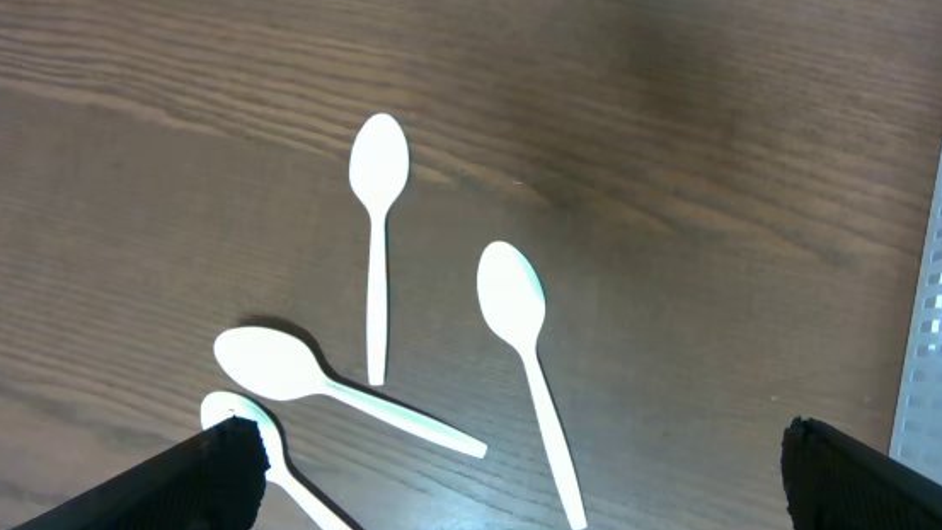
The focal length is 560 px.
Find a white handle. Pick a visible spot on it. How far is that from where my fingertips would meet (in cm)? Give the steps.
Where the fingertips would meet: pixel (511, 449), depth ≈ 9.5 cm
White handle: pixel (401, 416), depth ≈ 32.3 cm
Forward = object depth - fingertip depth = 32.3 - 9.5 = 22.8 cm
Right of the fingertips ≈ -6.7 cm
Down from the fingertips ≈ 6.2 cm
Straight-line distance = sqrt(forward^2 + right^2 + down^2) = sqrt(22.8^2 + (-6.7)^2 + 6.2^2) = 24.6 cm
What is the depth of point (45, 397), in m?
0.34
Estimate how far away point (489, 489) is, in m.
0.31
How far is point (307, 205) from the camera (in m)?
0.35
